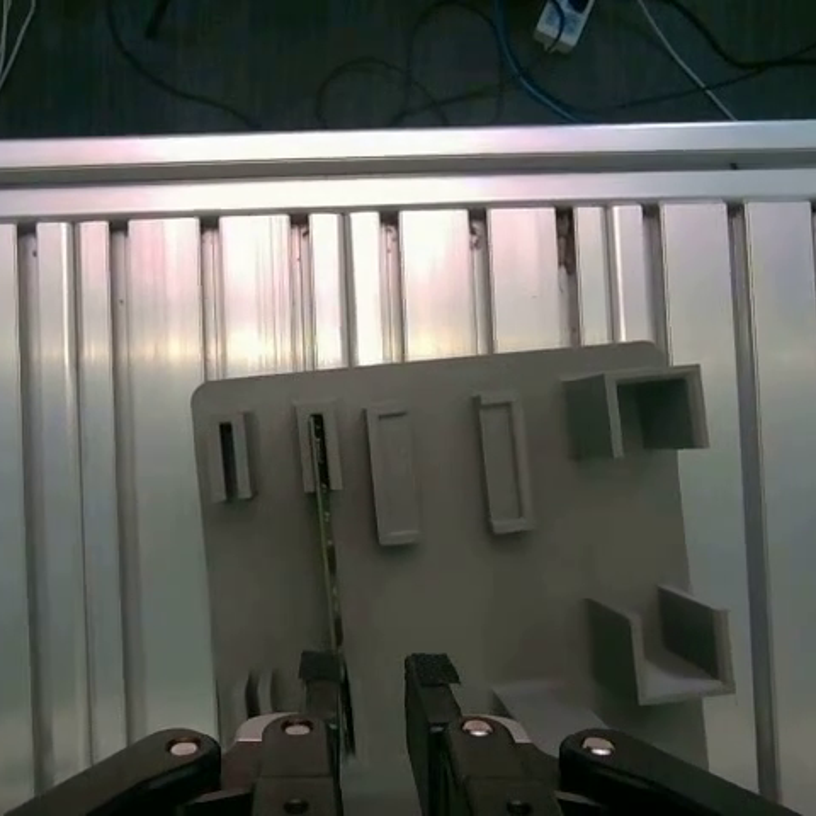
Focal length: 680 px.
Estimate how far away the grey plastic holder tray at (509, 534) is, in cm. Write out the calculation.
Real span: about 20.5 cm
Edge pixels: (210, 592), (685, 549)
Span in pixels = sqrt((685 - 210)^2 + (592 - 549)^2) = 477 px
Distance = focal length * real span / span in pixels = 680 * 20.5 / 477 = 29.2 cm
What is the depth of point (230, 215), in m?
0.30
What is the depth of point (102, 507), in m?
0.29
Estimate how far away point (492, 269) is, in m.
0.30
